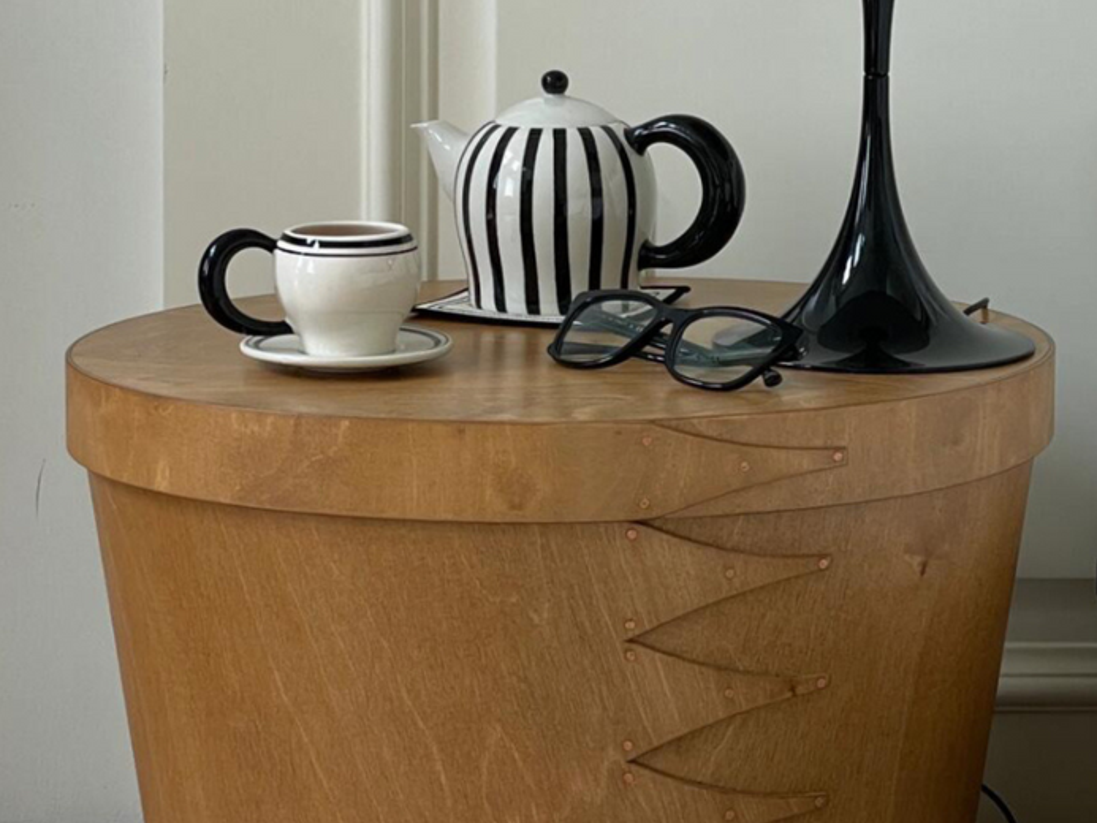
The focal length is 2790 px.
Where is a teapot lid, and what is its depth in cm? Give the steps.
Location: (554, 108)
Edges: (504, 109), (621, 122)
Span in pixels = sqrt((621 - 504)**2 + (122 - 109)**2) = 118 px
Physical span ~ 7.1 cm
Distance = focal length * physical span / span in pixels = 2790 * 7.1 / 118 = 167.9 cm
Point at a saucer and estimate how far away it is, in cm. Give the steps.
Location: (306, 363)
Edges: (244, 353), (451, 347)
Span in pixels = sqrt((451 - 244)**2 + (353 - 347)**2) = 207 px
Physical span ~ 11.8 cm
Distance = focal length * physical span / span in pixels = 2790 * 11.8 / 207 = 159.0 cm
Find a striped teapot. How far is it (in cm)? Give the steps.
Location: (573, 200)
Edges: (453, 206), (741, 190)
Span in pixels = sqrt((741 - 453)**2 + (206 - 190)**2) = 288 px
Physical span ~ 17.3 cm
Distance = focal length * physical span / span in pixels = 2790 * 17.3 / 288 = 167.6 cm
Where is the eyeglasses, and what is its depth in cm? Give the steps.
Location: (686, 339)
Edges: (562, 326), (797, 348)
Span in pixels = sqrt((797 - 562)**2 + (348 - 326)**2) = 236 px
Physical span ~ 13.4 cm
Distance = focal length * physical span / span in pixels = 2790 * 13.4 / 236 = 158.4 cm
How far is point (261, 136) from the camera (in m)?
1.997
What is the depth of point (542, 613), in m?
1.470
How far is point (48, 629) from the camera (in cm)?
204.8
